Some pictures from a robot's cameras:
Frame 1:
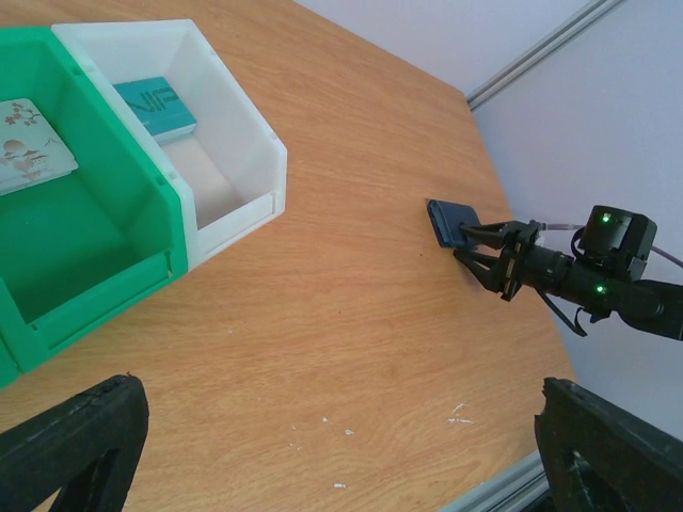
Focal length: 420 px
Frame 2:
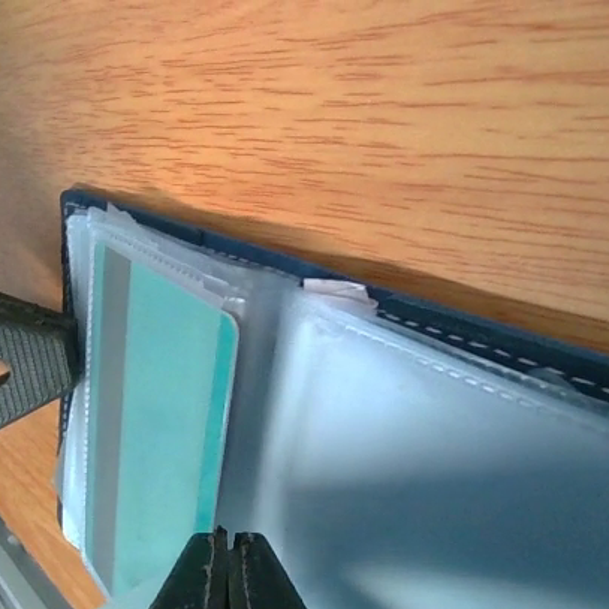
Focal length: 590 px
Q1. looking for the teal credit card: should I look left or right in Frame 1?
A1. left

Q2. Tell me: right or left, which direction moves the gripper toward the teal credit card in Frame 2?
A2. left

